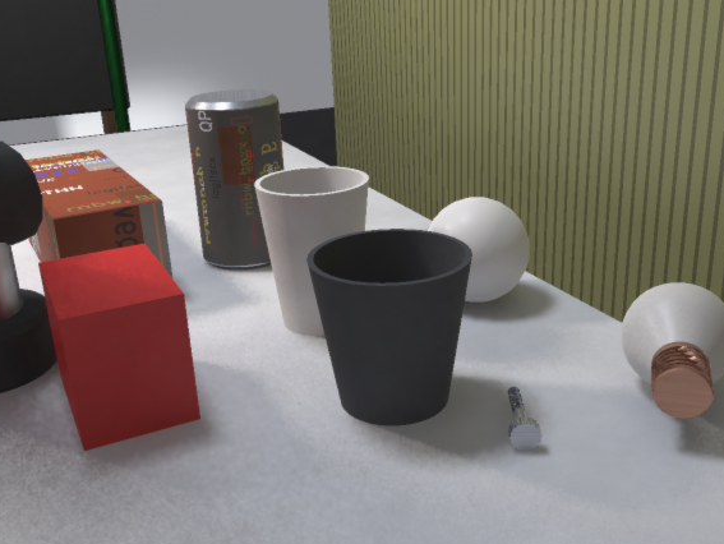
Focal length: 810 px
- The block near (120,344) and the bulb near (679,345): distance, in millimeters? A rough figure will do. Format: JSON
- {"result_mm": 255}
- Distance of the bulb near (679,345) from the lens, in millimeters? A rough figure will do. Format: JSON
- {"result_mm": 369}
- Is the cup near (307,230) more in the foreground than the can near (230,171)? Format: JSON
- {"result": true}
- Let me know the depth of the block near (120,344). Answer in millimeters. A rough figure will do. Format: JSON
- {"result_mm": 374}
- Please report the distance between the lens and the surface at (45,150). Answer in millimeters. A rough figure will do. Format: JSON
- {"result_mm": 1030}
